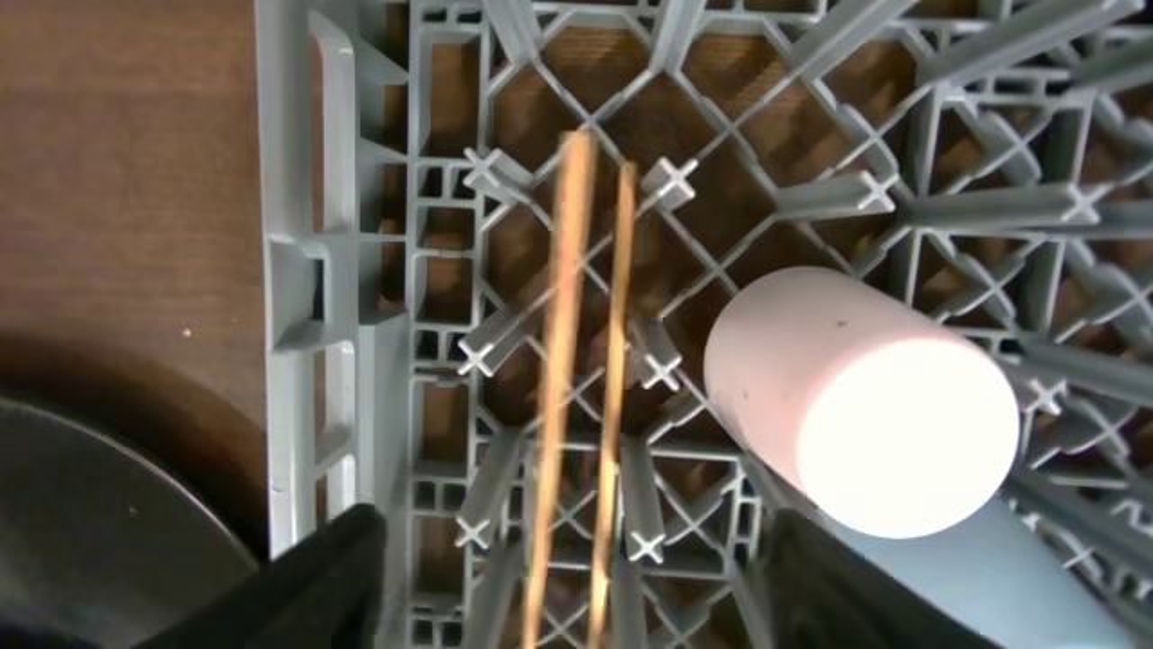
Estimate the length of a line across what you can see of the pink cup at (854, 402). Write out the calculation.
Physical size ≈ 9.6 cm
Opposite edges: (715, 323), (998, 485)
Apparent size = sqrt((998 - 715)^2 + (485 - 323)^2) = 326 px
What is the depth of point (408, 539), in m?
0.258
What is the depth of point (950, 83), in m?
0.217
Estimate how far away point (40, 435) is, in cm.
28.2
